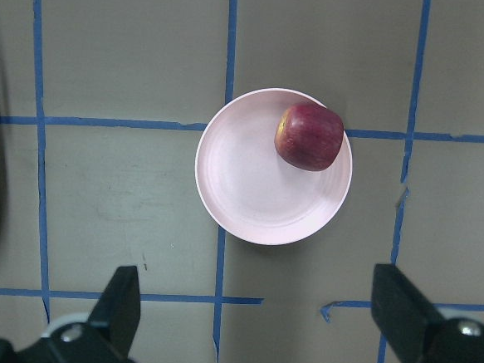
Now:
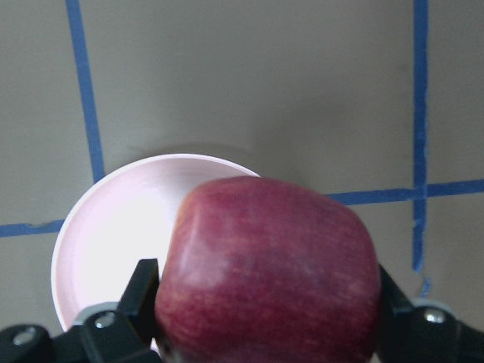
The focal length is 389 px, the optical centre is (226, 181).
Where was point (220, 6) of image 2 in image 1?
[318, 12]
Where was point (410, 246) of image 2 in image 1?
[400, 166]
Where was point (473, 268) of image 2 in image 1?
[433, 184]
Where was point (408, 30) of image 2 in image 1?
[416, 43]
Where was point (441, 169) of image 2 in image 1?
[423, 123]
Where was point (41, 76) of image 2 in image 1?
[206, 34]
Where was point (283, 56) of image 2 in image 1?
[348, 46]
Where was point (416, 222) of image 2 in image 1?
[405, 152]
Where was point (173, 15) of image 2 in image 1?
[291, 12]
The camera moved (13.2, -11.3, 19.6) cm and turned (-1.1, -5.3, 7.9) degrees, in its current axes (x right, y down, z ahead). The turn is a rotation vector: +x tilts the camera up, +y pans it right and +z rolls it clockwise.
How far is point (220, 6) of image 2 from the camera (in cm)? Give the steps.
In image 1: (318, 12)
Lens distortion: small
Without the rotation = (318, 12) rotated by (1.1, 5.3, -7.9) degrees = (332, -15)
Parallax in x = 332 - 220 = 112 px
Pixels from centre = 332 - 226 = 106 px
Depth = (focal length * move right - pixels from centre * move ahead) / parallax = (389 * 13.2 - 106 * 19.6) / 112 = (5134.8 - 2077.6) / 112 = 3057.2 / 112 = 27.3 cm
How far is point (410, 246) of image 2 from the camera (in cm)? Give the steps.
In image 1: (400, 166)
Lens distortion: small
Without the rotation = (400, 166) rotated by (1.1, 5.3, -7.9) degrees = (441, 130)
Parallax in y = 130 - 246 = -116 px
Pixels from centre = 130 - 181 = -51 px
Depth = (focal length * move down - pixels from centre * move ahead) / parallax = (389 * (-11.3) - (-51) * 19.6) / (-116) = (-4395.7 - (-999.6)) / (-116) = -3396.1 / (-116) = 29.3 cm
